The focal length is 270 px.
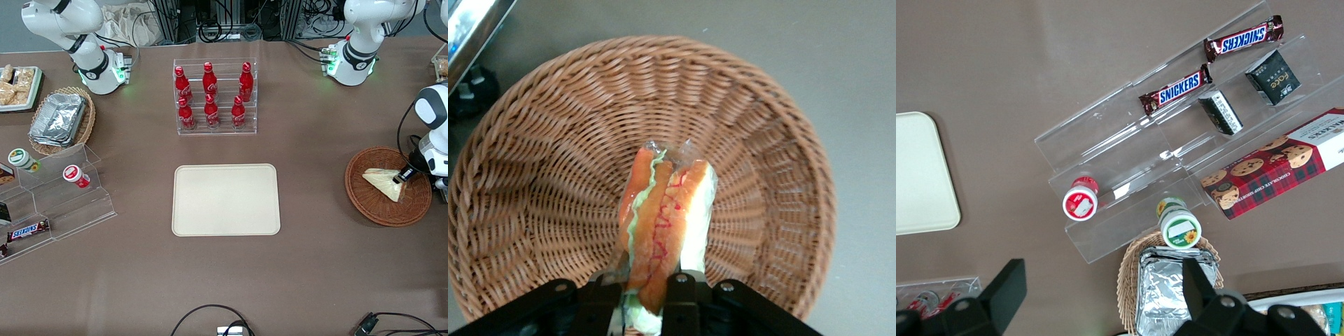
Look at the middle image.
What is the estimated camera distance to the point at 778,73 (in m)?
0.26

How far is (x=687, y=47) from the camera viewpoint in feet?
0.62

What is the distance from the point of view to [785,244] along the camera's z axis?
245 millimetres

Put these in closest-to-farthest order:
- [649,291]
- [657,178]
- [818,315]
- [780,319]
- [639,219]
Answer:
[780,319] < [649,291] < [639,219] < [657,178] < [818,315]

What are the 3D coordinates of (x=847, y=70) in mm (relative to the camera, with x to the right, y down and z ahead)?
(174, -101, 270)

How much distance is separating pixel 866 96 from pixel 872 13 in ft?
0.26

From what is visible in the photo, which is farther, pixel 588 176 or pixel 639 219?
pixel 588 176

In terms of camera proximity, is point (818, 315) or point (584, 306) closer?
point (584, 306)

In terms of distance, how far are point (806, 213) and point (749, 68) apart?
0.13 m

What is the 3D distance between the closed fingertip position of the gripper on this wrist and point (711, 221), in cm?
9.4

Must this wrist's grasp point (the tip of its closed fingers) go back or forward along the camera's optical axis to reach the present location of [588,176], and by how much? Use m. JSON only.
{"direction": "forward", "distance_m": 0.067}

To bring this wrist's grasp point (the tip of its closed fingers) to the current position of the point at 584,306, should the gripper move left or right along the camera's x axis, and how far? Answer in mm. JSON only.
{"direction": "left", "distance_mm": 19}

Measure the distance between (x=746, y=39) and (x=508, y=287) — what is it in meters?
0.29

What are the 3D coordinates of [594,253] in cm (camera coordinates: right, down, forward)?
(-7.1, 7.3, 24.1)

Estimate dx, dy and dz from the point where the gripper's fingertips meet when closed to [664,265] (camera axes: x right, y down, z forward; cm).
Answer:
(0.8, -1.1, -4.4)

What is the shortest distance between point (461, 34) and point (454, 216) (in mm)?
116

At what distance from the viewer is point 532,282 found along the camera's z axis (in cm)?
23.1

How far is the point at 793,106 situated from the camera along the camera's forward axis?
0.20 metres

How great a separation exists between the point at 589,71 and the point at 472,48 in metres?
0.07

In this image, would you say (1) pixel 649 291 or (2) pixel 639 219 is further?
(2) pixel 639 219

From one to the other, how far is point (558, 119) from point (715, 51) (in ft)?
0.43

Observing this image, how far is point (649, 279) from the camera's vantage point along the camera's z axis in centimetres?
11.5

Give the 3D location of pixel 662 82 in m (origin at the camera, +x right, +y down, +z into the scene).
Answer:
(-0.009, -0.071, 0.215)

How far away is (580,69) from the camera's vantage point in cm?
18.4

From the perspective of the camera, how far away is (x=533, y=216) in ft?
0.76

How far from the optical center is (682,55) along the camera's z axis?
190mm

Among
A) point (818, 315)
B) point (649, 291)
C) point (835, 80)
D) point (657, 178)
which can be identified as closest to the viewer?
point (649, 291)
